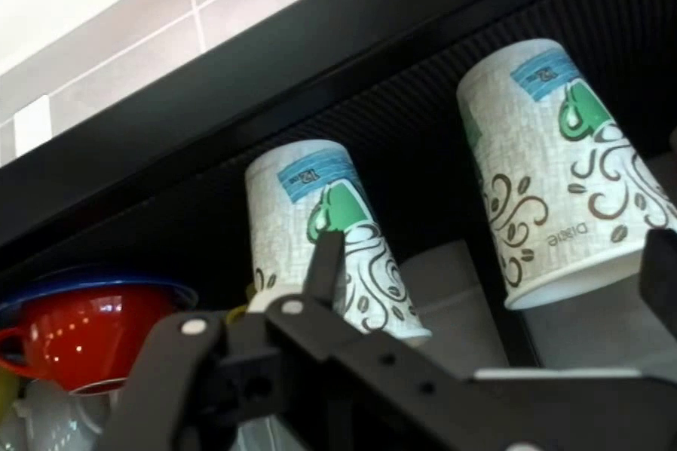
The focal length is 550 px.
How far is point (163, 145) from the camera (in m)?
0.272
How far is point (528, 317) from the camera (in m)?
0.511
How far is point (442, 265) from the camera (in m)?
0.549
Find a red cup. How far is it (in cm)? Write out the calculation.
Position in the image: (82, 331)
Endpoints: (74, 290), (89, 394)
Size in pixels = √((89 − 74)² + (394 − 290)²) = 105 px
Actual size ≈ 6.8 cm
Depth = focal length × actual size / size in pixels = 550 × 6.8 / 105 = 35.6 cm
